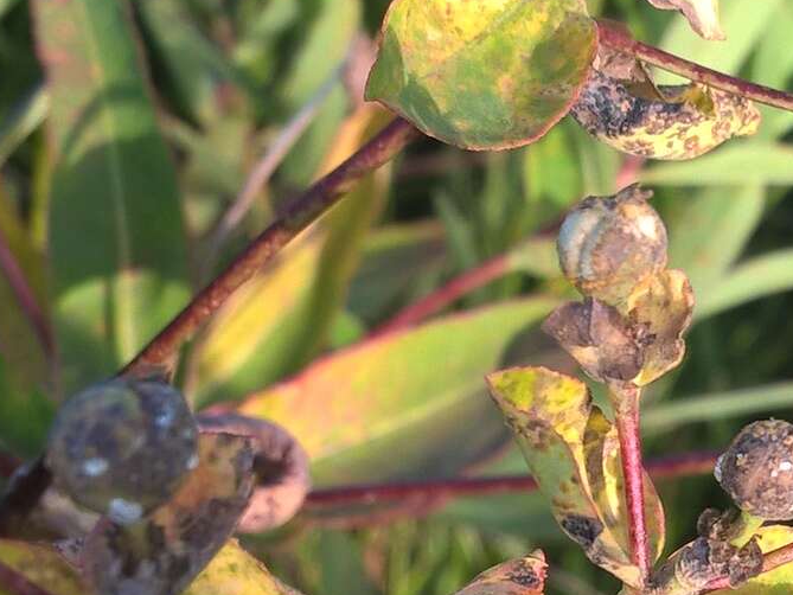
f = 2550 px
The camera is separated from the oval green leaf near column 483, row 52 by 13.9cm.
